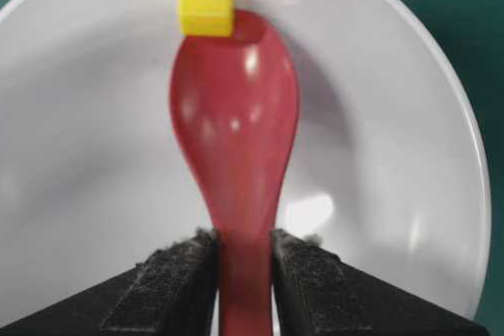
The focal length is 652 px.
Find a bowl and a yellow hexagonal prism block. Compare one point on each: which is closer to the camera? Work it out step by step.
Bowl: at (60, 176), depth ≈ 21.2 cm
Yellow hexagonal prism block: at (206, 8), depth ≈ 18.8 cm
Compare the depths: 18.8 < 21.2
Closer: yellow hexagonal prism block
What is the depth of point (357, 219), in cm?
21.0
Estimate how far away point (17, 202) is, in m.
0.20
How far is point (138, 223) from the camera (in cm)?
23.2
